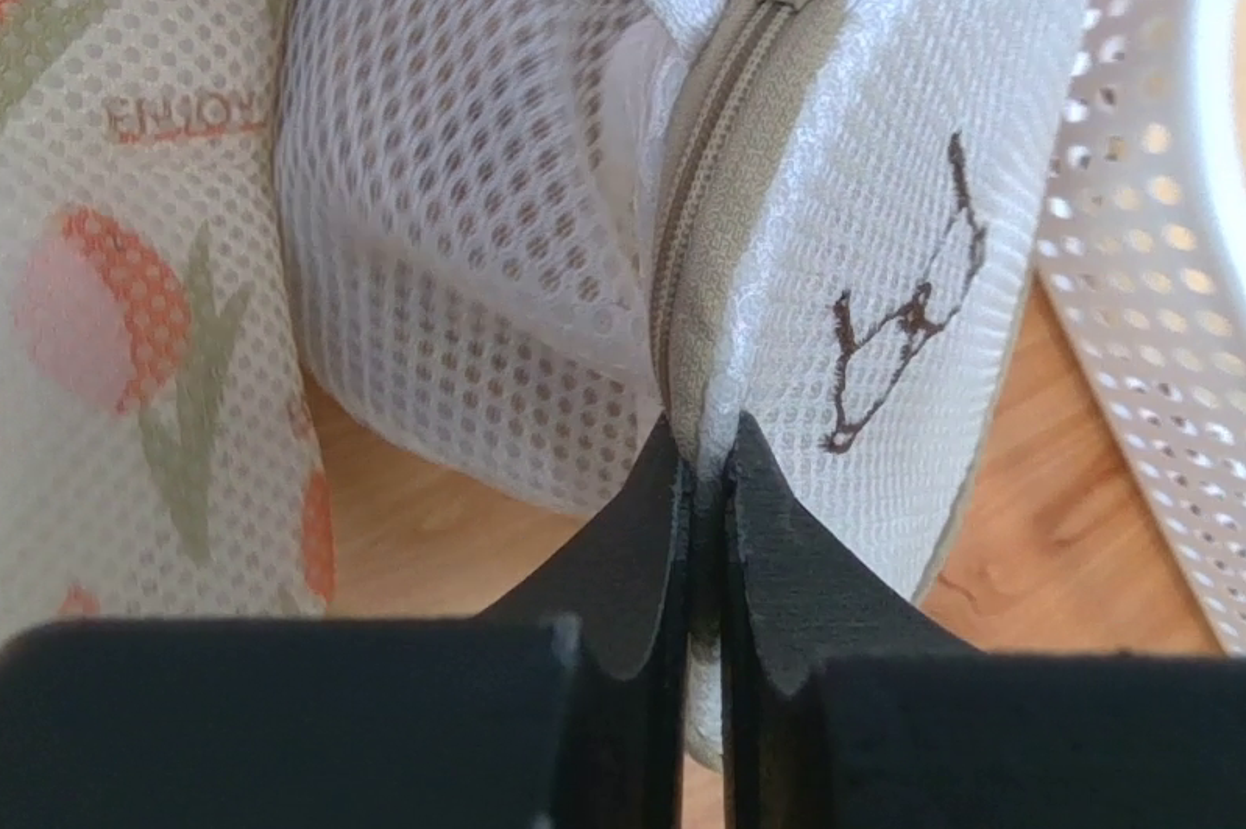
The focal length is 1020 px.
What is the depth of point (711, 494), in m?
0.12
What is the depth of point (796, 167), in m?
0.12
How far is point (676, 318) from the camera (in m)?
0.12
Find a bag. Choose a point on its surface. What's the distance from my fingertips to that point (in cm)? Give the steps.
Where the fingertips would meet: at (709, 441), depth ≈ 14.9 cm
Bag: at (676, 70), depth ≈ 11.9 cm
Forward = object depth − fingertip depth = 11.9 − 14.9 = -3.0 cm
Right of the fingertips ≈ -0.4 cm
Down from the fingertips ≈ -4.7 cm
Total distance = √(forward² + right² + down²) = √((-3.0)² + (-0.4)² + (-4.7)²) = 5.6 cm
